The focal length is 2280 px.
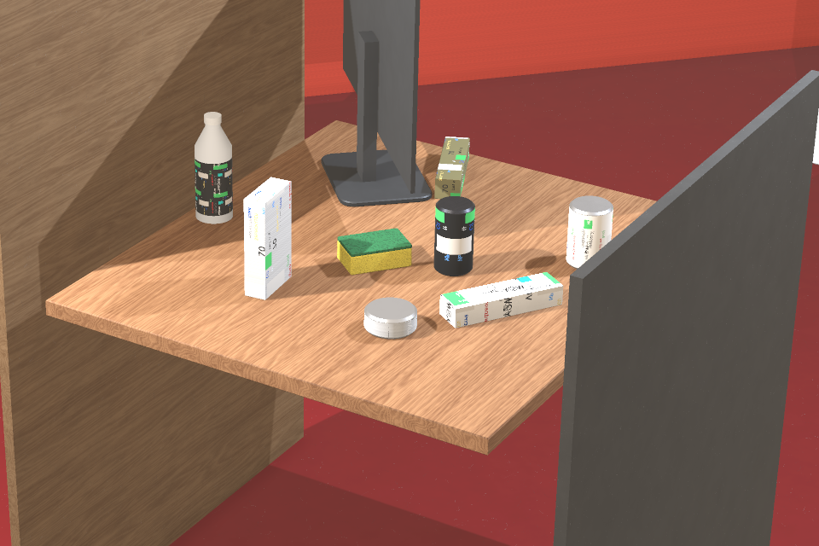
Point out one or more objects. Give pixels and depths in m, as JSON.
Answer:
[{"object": "monitor", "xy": [380, 105], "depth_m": 4.046}, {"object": "box", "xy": [501, 299], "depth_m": 3.676}]

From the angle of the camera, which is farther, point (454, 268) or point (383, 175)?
point (383, 175)

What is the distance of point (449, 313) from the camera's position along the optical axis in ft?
12.028

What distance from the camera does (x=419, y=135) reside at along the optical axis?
623.0 centimetres

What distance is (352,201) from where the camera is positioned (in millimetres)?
4054

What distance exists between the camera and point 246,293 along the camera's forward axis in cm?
373.9

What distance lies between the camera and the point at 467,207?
3.779m

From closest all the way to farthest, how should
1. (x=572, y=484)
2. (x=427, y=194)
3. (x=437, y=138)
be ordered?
(x=572, y=484) < (x=427, y=194) < (x=437, y=138)

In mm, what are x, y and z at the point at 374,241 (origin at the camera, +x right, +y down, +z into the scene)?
(-58, -54, 3844)

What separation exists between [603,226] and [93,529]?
1.110m

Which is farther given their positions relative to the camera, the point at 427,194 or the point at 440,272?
the point at 427,194

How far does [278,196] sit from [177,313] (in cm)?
25.1

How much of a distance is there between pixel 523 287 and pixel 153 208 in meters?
0.750

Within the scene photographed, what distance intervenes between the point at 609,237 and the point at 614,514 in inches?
21.73

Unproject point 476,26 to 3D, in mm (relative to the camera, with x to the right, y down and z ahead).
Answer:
(192, -706, 6526)

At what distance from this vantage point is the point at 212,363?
3579 millimetres

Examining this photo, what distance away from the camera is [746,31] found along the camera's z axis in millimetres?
6811

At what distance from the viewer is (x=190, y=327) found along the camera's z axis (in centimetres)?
364.1
